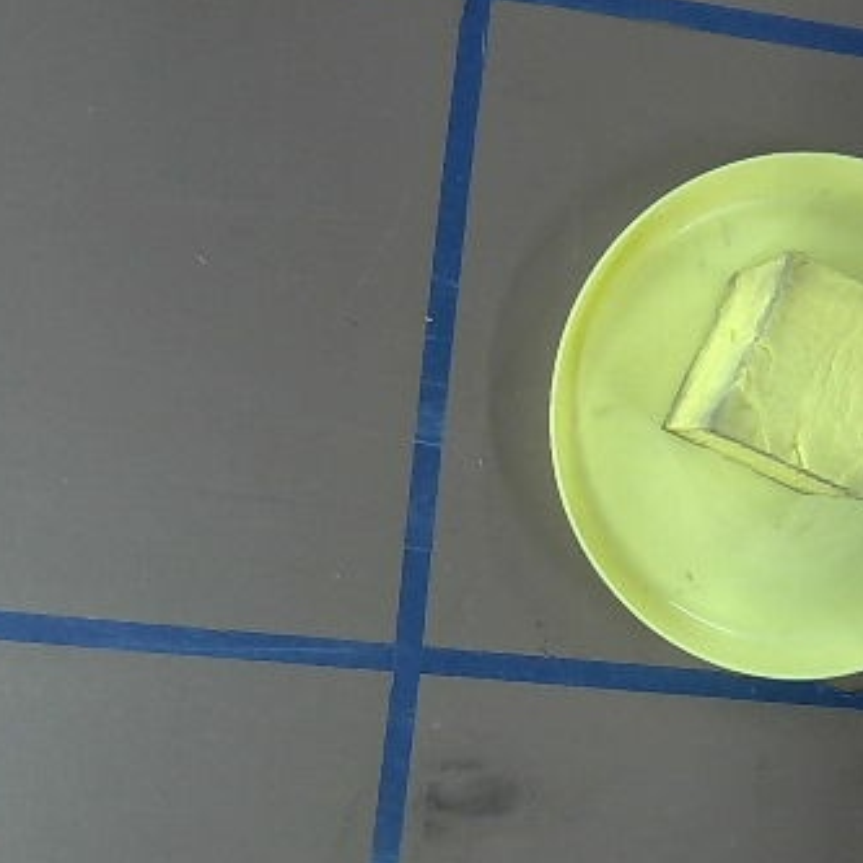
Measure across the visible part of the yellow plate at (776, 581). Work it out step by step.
Actual span: about 18.4 cm
Edges: (800, 154), (800, 677)
Span in pixels = 677 - 154 = 523 px
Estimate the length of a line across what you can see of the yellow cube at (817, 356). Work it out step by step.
Actual span: about 6.5 cm
Edges: (764, 472), (852, 281)
Span in pixels = sqrt((852 - 764)^2 + (472 - 281)^2) = 210 px
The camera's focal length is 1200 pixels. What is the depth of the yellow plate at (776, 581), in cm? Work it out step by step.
Depth = focal length * actual span / span in pixels = 1200 * 18.4 / 523 = 42.2 cm
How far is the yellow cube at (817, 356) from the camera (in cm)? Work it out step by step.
Depth = focal length * actual span / span in pixels = 1200 * 6.5 / 210 = 37.1 cm
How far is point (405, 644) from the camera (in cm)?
42.3
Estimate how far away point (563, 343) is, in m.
0.408
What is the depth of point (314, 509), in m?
0.416
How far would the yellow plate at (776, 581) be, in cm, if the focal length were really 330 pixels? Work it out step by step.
Depth = focal length * actual span / span in pixels = 330 * 18.4 / 523 = 11.6 cm
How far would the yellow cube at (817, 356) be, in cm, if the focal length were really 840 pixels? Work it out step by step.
Depth = focal length * actual span / span in pixels = 840 * 6.5 / 210 = 26.0 cm
